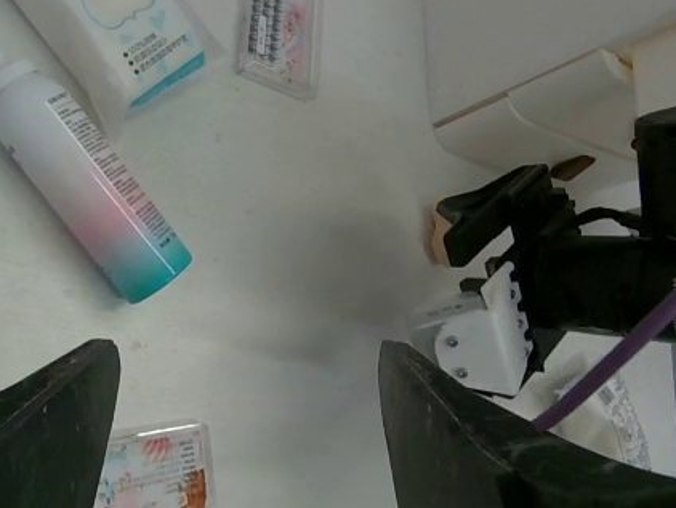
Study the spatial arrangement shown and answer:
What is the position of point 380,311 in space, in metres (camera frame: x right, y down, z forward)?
(0.032, 0.044, 0.485)

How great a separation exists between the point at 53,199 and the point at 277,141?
0.178 meters

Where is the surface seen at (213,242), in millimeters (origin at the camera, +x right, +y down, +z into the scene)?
(-80, -7, 403)

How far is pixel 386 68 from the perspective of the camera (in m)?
0.541

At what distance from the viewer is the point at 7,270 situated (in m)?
0.318

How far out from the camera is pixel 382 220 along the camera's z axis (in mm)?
503

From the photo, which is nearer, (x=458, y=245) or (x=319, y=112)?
(x=458, y=245)

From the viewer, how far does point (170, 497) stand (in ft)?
1.110

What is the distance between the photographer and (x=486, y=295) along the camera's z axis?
1.083 ft

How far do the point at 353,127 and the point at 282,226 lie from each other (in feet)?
0.371

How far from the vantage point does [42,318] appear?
325 millimetres

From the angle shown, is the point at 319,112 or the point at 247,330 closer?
the point at 247,330

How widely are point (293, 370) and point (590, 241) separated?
198 mm

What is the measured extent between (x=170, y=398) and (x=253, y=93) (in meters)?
0.219

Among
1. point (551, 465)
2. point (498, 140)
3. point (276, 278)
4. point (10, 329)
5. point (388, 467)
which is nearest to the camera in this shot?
point (551, 465)

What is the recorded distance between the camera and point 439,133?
0.561 meters

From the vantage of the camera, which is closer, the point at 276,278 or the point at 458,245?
the point at 458,245

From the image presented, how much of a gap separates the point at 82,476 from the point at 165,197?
285mm

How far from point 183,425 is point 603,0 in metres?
0.394

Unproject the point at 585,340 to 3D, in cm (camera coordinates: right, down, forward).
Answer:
(24.6, 8.7, 65.3)

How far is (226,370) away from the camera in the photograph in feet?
1.279

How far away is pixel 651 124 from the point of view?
0.310m

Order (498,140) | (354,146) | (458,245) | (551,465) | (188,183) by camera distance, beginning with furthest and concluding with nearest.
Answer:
1. (498,140)
2. (354,146)
3. (188,183)
4. (458,245)
5. (551,465)
